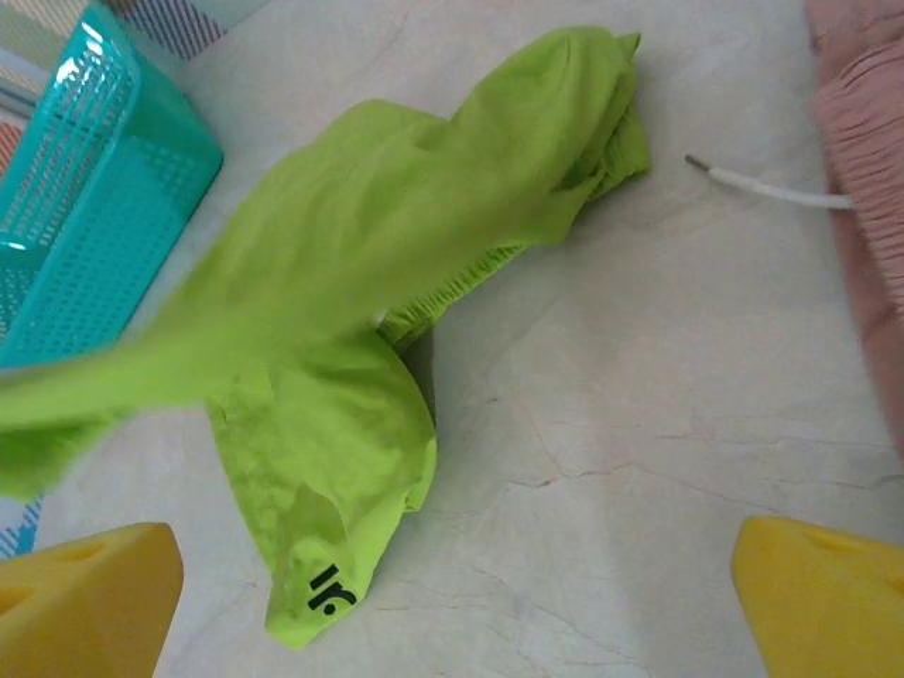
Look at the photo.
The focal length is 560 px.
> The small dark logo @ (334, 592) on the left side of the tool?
Yes
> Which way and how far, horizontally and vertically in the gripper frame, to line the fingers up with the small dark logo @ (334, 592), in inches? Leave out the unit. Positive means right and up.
-2.7, -8.3
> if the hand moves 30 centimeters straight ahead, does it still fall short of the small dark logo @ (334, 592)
No
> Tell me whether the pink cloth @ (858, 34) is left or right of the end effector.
right
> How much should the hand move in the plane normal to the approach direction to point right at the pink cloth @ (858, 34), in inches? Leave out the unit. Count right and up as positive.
5.9, 3.3
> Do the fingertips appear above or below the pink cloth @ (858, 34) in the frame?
Below
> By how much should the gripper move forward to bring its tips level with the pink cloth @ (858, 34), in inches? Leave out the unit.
6.5
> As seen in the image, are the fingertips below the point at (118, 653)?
No
